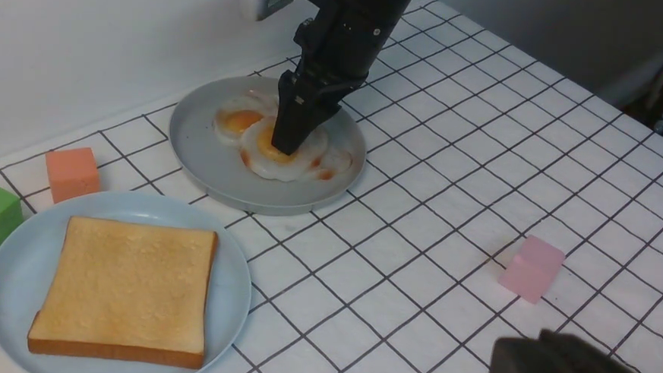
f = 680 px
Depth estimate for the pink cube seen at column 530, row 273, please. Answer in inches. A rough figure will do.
around 22 inches
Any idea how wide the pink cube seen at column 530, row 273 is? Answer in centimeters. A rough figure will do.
around 4 centimeters
